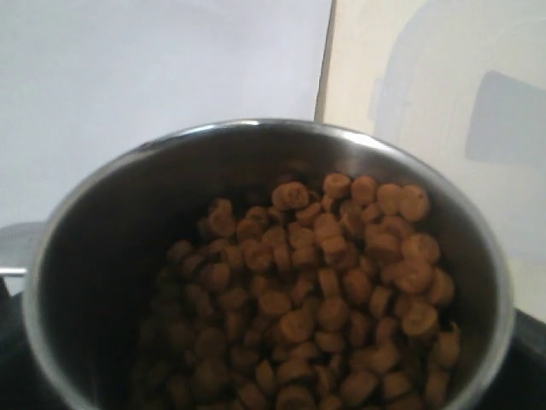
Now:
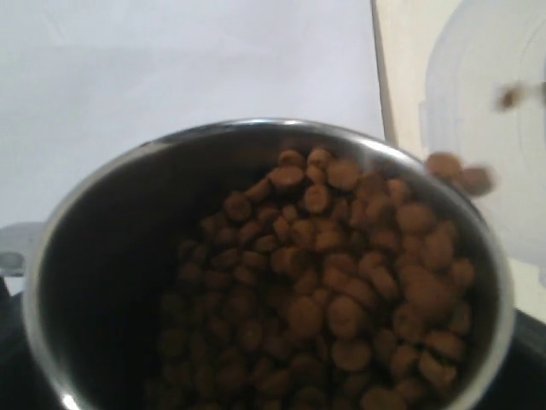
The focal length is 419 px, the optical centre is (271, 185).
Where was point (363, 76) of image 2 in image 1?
[308, 71]
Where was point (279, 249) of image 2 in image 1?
moved
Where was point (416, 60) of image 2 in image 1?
[358, 71]
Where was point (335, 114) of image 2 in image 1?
[274, 99]
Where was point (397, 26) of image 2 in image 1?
[349, 35]
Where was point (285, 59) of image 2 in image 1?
[240, 27]
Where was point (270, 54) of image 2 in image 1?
[228, 17]
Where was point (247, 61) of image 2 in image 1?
[203, 15]
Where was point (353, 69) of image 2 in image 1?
[300, 61]
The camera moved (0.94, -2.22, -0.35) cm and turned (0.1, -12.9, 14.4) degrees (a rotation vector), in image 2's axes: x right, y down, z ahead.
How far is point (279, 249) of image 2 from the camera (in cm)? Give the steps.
Same point in image 1: it moved, so can't triangulate
Depth ≈ 10.6 cm
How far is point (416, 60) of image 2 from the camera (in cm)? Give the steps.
Same point in image 1: (358, 71)
Lens distortion: small
Without the rotation = (358, 71) rotated by (-0.1, 12.9, -14.4) degrees = (427, 32)
Shift in y = 32 − 60 = -28 px
Pixels from centre = 32 − 185 = -153 px
Depth = (focal length × move down − pixels from centre × move ahead) / shift = (419 × (-2.22) − (-153) × (-0.35)) / (-28) = (-930.18 − 53.55) / (-28) = -983.73 / (-28) = 35.1 cm
